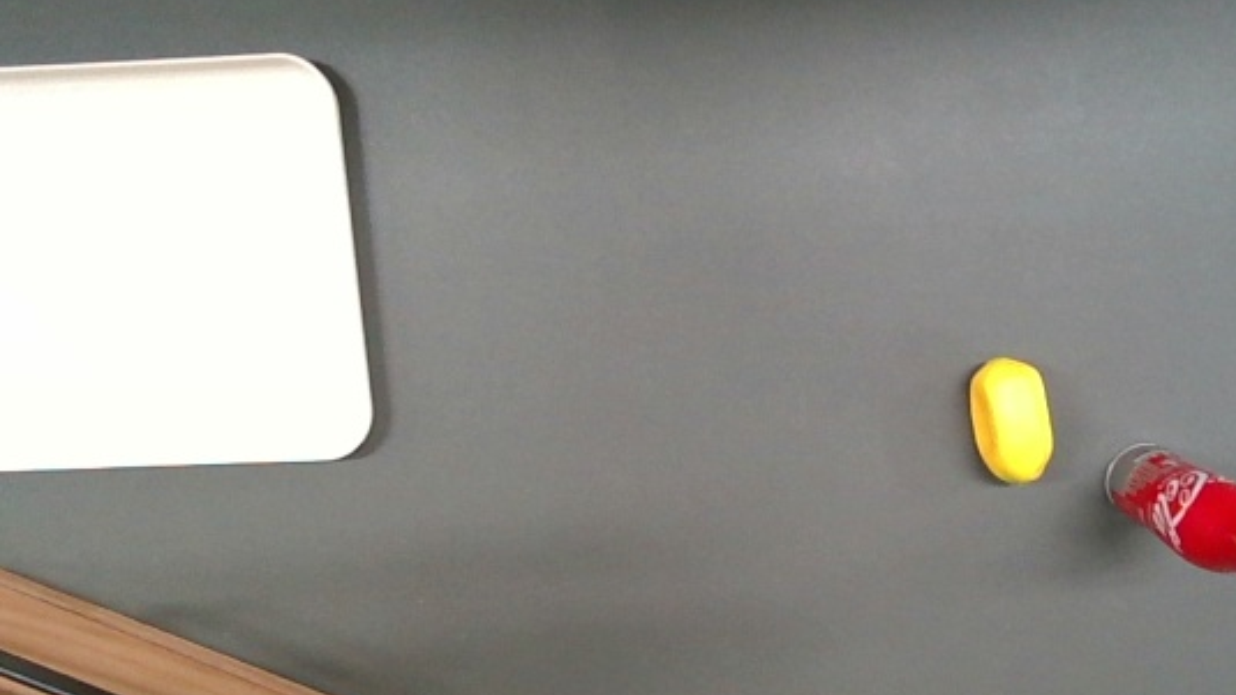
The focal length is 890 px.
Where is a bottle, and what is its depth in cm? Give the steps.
Pixel: (1204, 518)
Edge pixels: (1195, 561), (1234, 483)
Size in pixels = √((1234 − 1195)² + (561 − 483)²) = 87 px
Actual size ≈ 4.9 cm
Depth = focal length × actual size / size in pixels = 890 × 4.9 / 87 = 50.1 cm
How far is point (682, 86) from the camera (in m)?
0.560
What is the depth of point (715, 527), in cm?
60.8
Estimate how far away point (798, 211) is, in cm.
57.2
